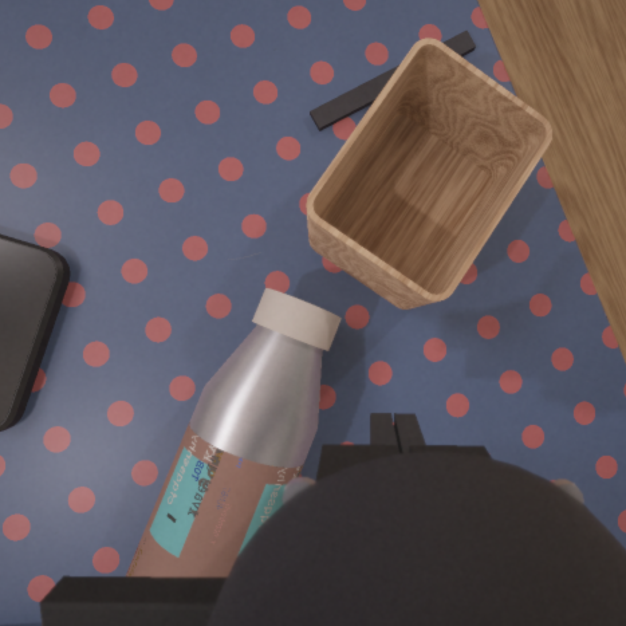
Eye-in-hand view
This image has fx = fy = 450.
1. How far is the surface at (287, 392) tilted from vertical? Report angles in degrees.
about 62°
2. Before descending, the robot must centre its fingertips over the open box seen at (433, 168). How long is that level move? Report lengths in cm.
about 9 centimetres
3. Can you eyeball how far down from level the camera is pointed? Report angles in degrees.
about 87°
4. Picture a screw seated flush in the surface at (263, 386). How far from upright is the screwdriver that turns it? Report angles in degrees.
about 19°
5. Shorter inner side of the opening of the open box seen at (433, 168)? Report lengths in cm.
about 5 centimetres
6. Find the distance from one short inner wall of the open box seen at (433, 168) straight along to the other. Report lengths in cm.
about 7 centimetres
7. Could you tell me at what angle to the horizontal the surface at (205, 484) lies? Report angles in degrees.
about 17°
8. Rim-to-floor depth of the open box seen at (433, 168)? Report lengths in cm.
about 5 centimetres
